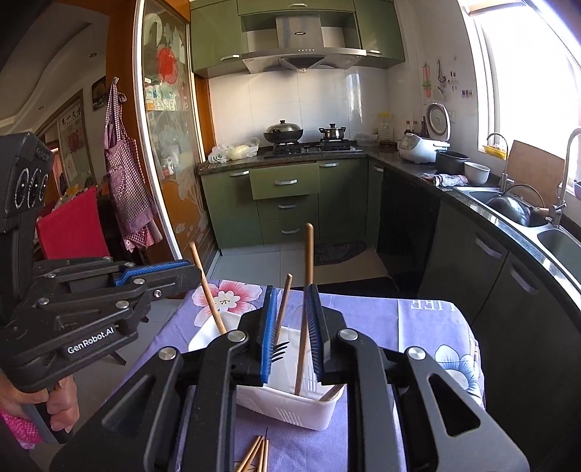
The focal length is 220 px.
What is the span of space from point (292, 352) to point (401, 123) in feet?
7.053

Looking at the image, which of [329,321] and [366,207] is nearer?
[329,321]

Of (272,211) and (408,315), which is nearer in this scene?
(408,315)

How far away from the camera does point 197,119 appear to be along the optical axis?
1530 millimetres

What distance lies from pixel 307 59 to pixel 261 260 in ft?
5.678

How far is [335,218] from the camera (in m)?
1.750

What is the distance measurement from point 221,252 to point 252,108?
1369 mm

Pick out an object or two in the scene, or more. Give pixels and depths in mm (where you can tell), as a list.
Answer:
- thick wooden handle (308, 261)
- thin stick (285, 298)
- black fork (281, 350): 181 mm
- white basket (287, 403): 147 mm
- purple tablecloth (363, 316): 379 mm

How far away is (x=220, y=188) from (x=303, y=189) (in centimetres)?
63.2

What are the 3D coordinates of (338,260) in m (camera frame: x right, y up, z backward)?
(0.400, -0.163, -1.740)

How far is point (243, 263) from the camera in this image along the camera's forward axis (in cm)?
183.2

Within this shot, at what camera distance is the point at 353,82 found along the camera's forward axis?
1695 millimetres

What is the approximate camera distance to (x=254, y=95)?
1.743 meters

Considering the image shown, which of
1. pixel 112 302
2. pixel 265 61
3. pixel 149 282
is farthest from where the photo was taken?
pixel 265 61

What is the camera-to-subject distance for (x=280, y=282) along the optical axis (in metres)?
1.593

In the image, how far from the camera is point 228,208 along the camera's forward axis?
5.593 ft

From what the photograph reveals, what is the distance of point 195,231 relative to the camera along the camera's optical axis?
151.7 centimetres

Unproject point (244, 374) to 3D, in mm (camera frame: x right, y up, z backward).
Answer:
(-14, -45, -64)
